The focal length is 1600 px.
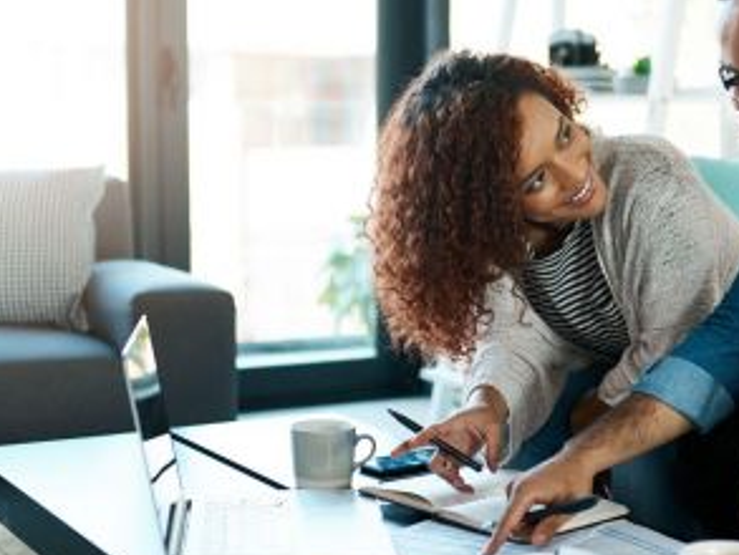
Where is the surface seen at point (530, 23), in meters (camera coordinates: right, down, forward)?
(0.46, -0.72, 4.59)

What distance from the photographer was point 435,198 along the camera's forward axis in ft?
6.91

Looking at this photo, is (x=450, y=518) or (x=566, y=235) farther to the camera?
(x=566, y=235)

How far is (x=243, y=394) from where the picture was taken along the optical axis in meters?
4.50

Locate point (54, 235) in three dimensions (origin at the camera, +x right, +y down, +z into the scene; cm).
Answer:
(-67, -9, 344)

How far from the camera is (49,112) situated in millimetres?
4334

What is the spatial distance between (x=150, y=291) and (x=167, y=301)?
41mm

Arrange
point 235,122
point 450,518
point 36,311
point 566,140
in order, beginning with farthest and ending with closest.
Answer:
point 235,122 > point 36,311 > point 566,140 > point 450,518

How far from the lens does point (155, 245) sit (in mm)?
4371

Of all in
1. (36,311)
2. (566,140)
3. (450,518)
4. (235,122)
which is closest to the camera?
(450,518)

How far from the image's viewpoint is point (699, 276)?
7.01ft

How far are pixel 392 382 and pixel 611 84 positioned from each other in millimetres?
1154

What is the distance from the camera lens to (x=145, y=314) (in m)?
3.16

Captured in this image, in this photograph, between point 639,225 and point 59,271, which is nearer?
point 639,225

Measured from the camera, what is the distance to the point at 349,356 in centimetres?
469

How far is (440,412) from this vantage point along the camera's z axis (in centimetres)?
413

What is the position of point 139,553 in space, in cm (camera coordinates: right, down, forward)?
(-24, 29, 166)

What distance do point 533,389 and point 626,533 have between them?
2.08ft

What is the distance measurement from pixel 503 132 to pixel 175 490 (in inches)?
24.0

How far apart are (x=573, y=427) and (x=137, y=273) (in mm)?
1329

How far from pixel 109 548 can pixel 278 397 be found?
286 cm

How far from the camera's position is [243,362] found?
4576mm

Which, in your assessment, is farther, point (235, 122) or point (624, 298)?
point (235, 122)
